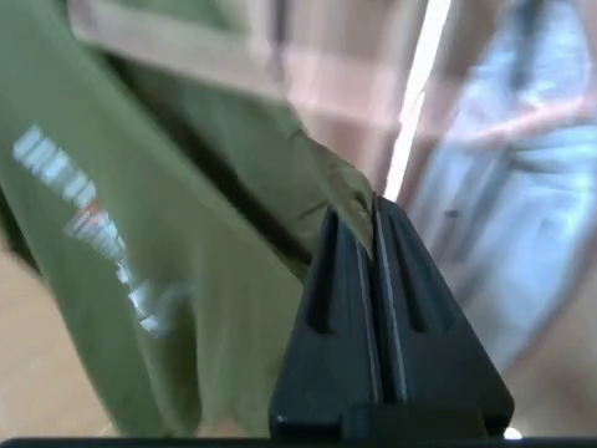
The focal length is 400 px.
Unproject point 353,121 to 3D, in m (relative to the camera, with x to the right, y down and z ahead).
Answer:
(0.113, -0.205, 0.803)

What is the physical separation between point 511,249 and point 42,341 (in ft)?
4.24

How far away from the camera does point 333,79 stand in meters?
0.77

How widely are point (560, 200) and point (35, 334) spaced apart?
1369 mm

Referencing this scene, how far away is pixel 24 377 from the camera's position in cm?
113.4

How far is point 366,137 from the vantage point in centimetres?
80.7

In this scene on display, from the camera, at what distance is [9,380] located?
1129mm

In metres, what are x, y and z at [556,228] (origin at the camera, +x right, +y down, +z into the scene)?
(0.188, 0.003, 0.279)

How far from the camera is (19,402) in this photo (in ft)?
3.58

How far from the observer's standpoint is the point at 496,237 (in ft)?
1.12

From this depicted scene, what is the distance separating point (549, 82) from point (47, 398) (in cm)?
128.2

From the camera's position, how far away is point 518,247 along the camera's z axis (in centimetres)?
31.6

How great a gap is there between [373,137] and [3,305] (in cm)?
120.9

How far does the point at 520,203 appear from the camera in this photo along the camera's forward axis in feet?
1.03

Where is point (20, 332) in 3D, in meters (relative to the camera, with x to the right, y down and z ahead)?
(-0.789, 0.311, 1.223)

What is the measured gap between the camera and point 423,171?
74.6 cm
